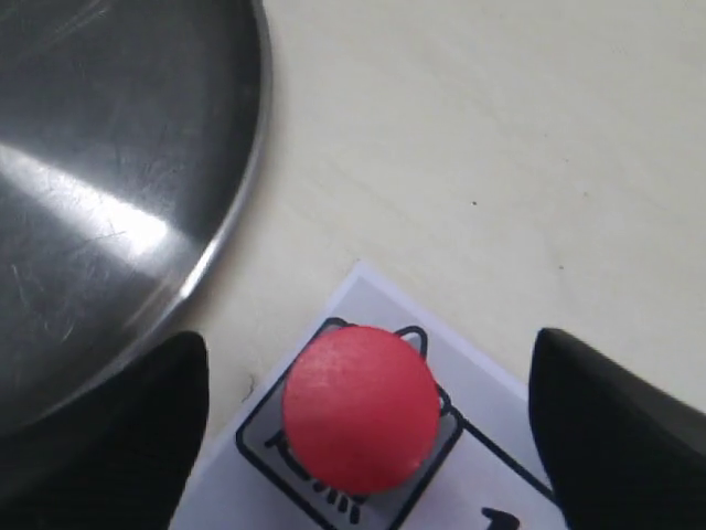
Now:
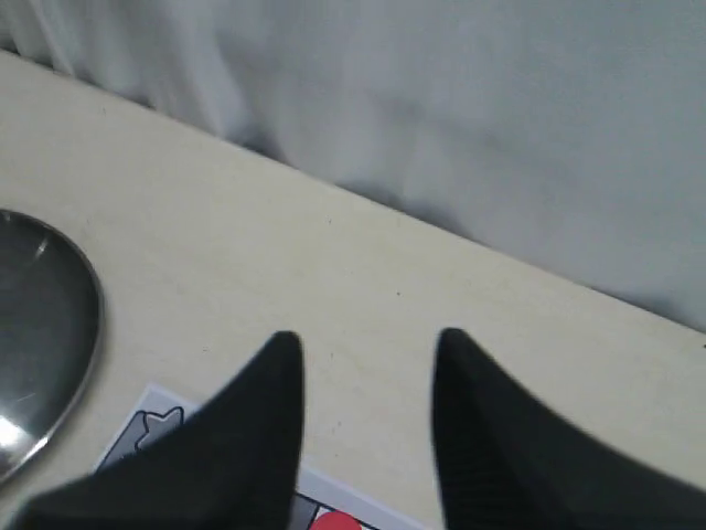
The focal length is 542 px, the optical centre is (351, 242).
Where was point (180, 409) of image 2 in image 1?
[420, 333]
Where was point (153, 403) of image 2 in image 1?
[365, 305]
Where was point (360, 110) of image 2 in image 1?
out of view
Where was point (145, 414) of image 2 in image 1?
[343, 326]
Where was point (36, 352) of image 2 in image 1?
[139, 149]
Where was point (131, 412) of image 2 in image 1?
[322, 311]
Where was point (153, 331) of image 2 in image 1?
[368, 145]
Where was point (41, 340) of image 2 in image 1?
[148, 125]
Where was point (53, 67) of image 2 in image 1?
out of view
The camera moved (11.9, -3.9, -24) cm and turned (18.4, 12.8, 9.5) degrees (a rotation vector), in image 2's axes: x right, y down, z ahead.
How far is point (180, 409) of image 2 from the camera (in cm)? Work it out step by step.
Same point in image 1: (420, 333)
Lens distortion: small
Corrected for the turn = (420, 333) rotated by (-18.4, -12.8, -9.5) degrees = (330, 524)
Disparity in x = 330 - 180 = 150 px
Pixels from centre = 330 - 351 = -21 px
Depth = (focal length * move right - pixels from centre * move ahead) / disparity = (542 * 11.9 - (-21) * (-24)) / 150 = (6449.8 - 504) / 150 = 5945.8 / 150 = 39.6 cm
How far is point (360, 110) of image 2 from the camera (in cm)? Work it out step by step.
Same point in image 1: out of view, so can't triangulate
Estimated depth ~ 47.7 cm
